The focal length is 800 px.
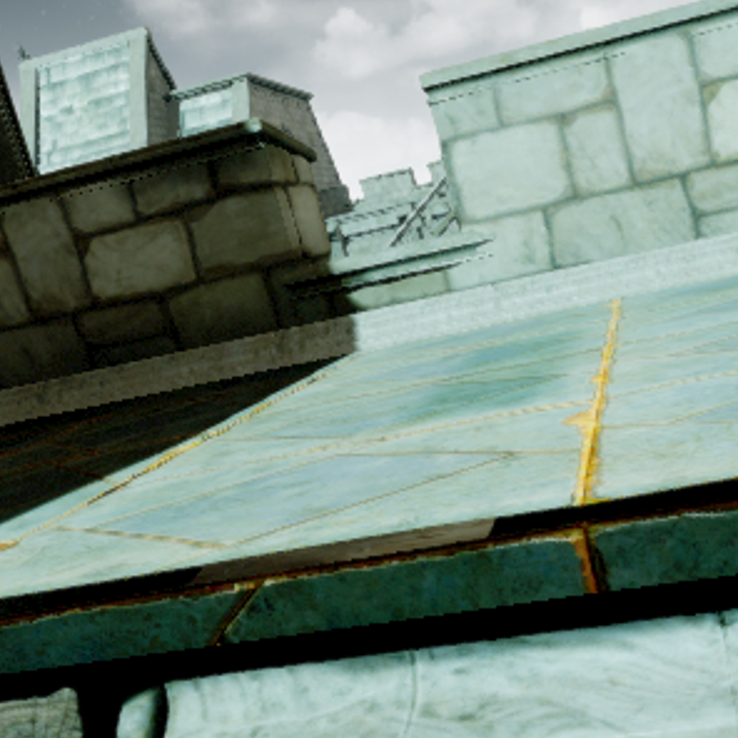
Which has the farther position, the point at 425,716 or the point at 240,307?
the point at 240,307

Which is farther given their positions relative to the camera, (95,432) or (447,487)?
(95,432)

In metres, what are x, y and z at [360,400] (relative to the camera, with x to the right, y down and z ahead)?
(-0.01, 0.10, 2.65)

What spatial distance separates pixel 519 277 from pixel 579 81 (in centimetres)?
101

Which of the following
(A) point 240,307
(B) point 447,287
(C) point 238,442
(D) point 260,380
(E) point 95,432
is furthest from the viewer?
(A) point 240,307

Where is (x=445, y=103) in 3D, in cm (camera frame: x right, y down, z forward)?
(40, -134, 403)

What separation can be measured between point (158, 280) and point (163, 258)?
0.13m

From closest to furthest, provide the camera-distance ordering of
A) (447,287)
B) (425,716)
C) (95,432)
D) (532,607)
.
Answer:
1. (532,607)
2. (425,716)
3. (95,432)
4. (447,287)

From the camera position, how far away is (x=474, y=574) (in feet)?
3.99

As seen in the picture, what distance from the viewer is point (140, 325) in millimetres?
4813

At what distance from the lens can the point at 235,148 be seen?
443 centimetres

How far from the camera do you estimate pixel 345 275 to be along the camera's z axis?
4.38 m

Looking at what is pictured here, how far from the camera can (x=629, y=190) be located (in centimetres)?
381

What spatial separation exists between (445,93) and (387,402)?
2.18 metres

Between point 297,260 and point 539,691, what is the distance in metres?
3.46

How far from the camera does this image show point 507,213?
13.2 ft

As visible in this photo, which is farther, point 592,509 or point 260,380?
point 260,380

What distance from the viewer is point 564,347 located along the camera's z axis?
2624mm

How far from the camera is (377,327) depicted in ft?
13.8

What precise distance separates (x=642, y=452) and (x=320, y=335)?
3.12 meters

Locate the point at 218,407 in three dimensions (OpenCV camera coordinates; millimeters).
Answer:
(-558, 151, 3318)

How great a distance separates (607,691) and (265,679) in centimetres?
63

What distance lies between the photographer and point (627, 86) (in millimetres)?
3714
